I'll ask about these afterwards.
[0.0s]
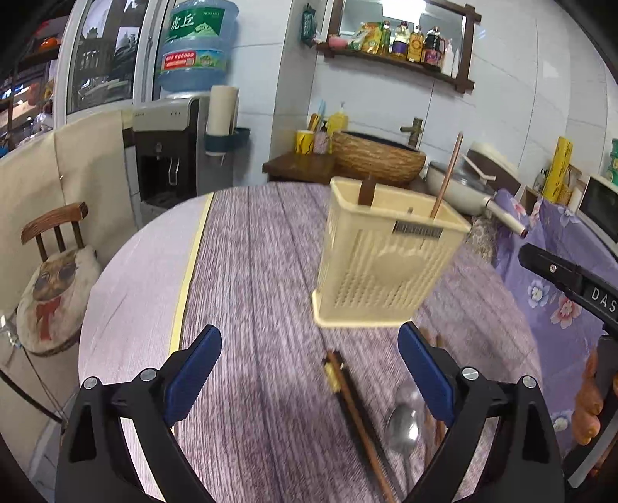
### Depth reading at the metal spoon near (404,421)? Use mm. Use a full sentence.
Measured from the camera, the metal spoon near (404,421) is 169 mm away.

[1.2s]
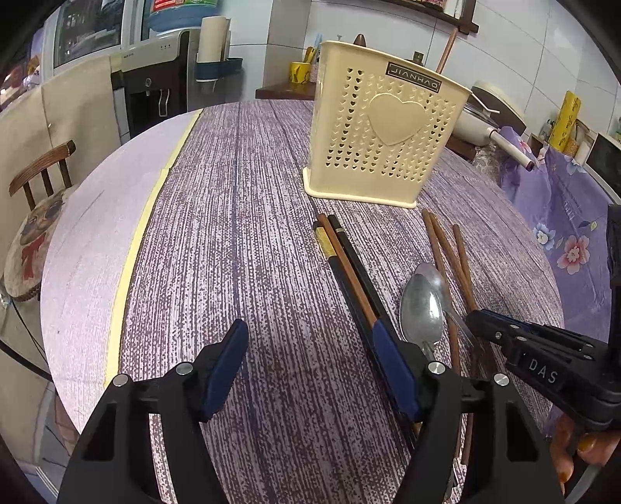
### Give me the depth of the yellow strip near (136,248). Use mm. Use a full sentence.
The distance between the lens and the yellow strip near (136,248) is 161 mm.

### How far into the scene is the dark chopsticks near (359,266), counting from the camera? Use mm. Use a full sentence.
The dark chopsticks near (359,266) appear at a camera distance of 177 mm.

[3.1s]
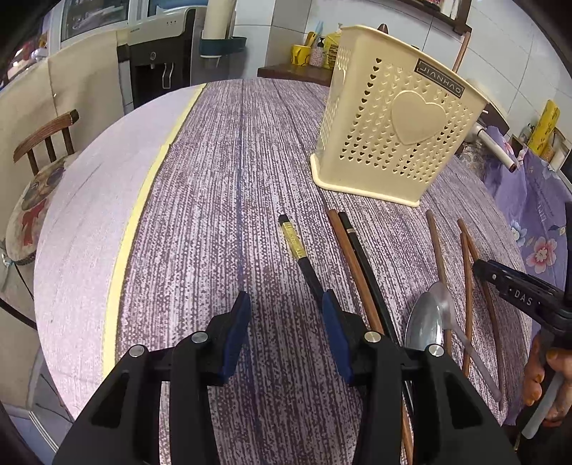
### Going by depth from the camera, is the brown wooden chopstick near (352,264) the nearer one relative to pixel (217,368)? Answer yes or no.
No

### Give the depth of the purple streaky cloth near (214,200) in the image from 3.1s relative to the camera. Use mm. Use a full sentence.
Seen from the camera, the purple streaky cloth near (214,200) in the image from 3.1s lies at a depth of 174 mm.

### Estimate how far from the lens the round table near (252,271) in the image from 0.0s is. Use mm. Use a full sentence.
Measured from the camera, the round table near (252,271) in the image from 0.0s is 329 mm away.

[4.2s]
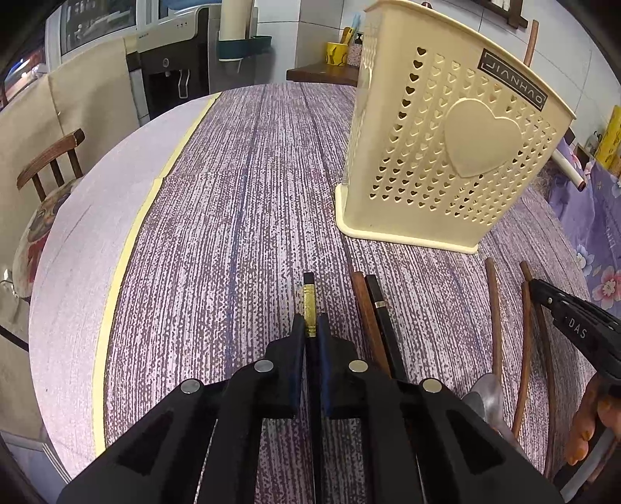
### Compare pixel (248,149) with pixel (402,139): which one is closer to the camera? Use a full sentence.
In the depth comparison of pixel (248,149) and pixel (402,139), the closer one is pixel (402,139).

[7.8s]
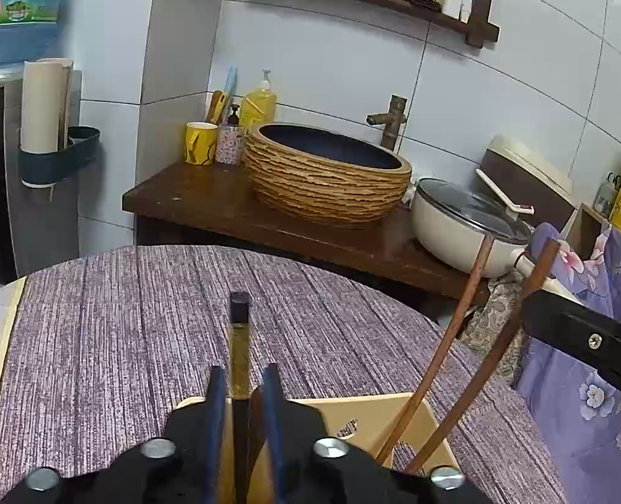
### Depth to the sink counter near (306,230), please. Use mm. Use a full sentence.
The range from the camera to the sink counter near (306,230) is 746 mm.

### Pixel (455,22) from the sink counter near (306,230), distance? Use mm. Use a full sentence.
The vector from pixel (455,22) to the sink counter near (306,230) has a length of 697 mm.

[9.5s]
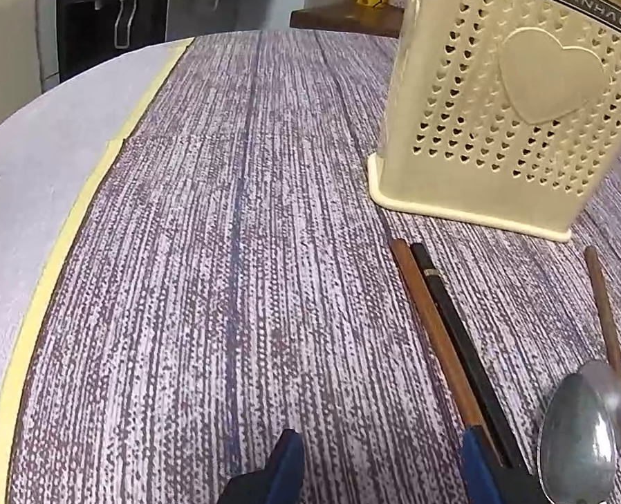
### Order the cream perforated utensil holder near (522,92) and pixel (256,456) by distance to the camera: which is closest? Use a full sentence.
Out of the cream perforated utensil holder near (522,92) and pixel (256,456), closest to the camera is pixel (256,456).

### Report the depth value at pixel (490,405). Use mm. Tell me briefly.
In camera coordinates, pixel (490,405) has a depth of 137 mm.

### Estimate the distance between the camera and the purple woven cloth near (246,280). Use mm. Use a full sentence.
The scene depth at the purple woven cloth near (246,280) is 180 mm.

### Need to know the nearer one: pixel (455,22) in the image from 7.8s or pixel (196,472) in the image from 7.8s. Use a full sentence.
Comparing pixel (455,22) in the image from 7.8s with pixel (196,472) in the image from 7.8s, the nearer to the camera is pixel (196,472) in the image from 7.8s.

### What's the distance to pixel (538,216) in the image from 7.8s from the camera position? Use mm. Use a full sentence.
The range from the camera to pixel (538,216) in the image from 7.8s is 839 mm.

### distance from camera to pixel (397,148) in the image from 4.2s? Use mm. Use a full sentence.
From the lens, pixel (397,148) in the image from 4.2s is about 109 mm away.

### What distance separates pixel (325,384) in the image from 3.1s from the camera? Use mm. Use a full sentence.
Measured from the camera, pixel (325,384) in the image from 3.1s is 106 mm away.

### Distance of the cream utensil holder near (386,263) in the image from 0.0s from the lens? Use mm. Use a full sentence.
The depth of the cream utensil holder near (386,263) in the image from 0.0s is 214 mm.

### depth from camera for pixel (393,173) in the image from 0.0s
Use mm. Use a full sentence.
The camera's distance to pixel (393,173) in the image from 0.0s comes out to 742 mm.

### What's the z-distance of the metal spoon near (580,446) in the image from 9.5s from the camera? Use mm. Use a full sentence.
By my estimate, the metal spoon near (580,446) in the image from 9.5s is 113 mm from the camera.

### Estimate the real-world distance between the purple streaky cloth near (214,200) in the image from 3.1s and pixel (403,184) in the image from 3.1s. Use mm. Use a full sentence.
The direct distance between the purple streaky cloth near (214,200) in the image from 3.1s and pixel (403,184) in the image from 3.1s works out to 183 mm.

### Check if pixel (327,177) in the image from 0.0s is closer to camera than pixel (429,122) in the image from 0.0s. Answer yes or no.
Yes

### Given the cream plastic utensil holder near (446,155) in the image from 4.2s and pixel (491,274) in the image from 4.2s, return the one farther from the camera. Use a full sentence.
Depth comparison of the cream plastic utensil holder near (446,155) in the image from 4.2s and pixel (491,274) in the image from 4.2s: the farther is pixel (491,274) in the image from 4.2s.

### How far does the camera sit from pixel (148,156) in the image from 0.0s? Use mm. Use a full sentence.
The distance between the lens and pixel (148,156) in the image from 0.0s is 679 mm.

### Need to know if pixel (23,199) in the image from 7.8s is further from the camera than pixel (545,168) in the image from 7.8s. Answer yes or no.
No

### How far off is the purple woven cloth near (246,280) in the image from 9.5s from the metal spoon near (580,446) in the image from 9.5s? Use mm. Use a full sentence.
The real-world distance between the metal spoon near (580,446) in the image from 9.5s and the purple woven cloth near (246,280) in the image from 9.5s is approximately 148 mm.

